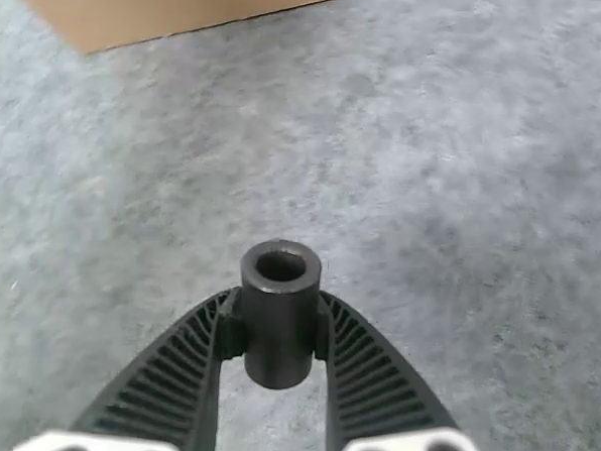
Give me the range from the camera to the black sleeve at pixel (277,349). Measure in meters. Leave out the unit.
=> 0.117
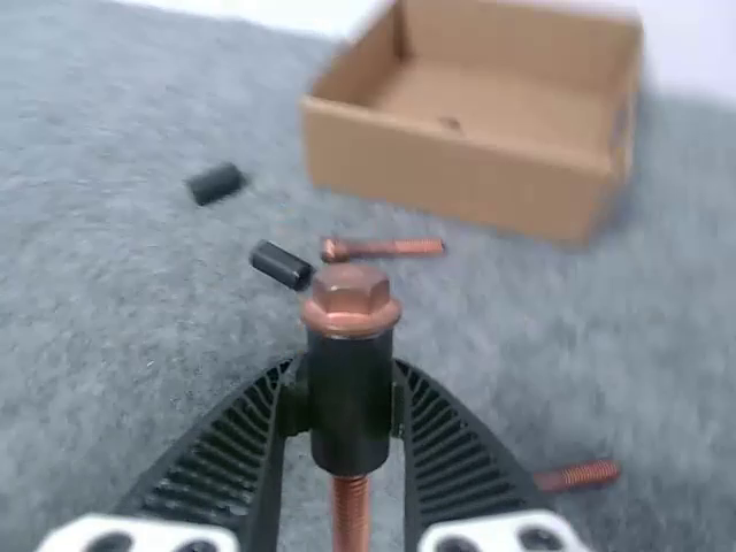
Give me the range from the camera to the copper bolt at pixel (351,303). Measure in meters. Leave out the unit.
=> 0.112
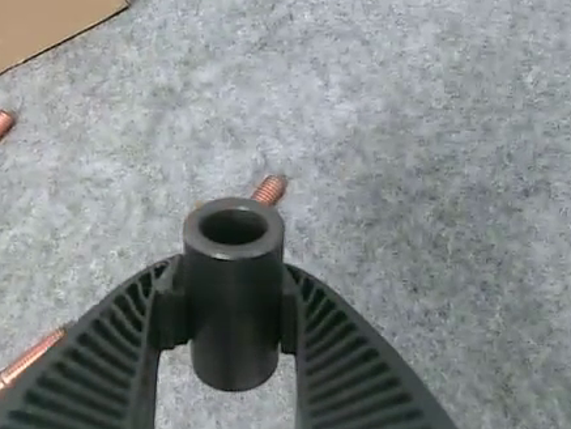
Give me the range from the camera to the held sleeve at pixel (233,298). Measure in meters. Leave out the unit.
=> 0.114
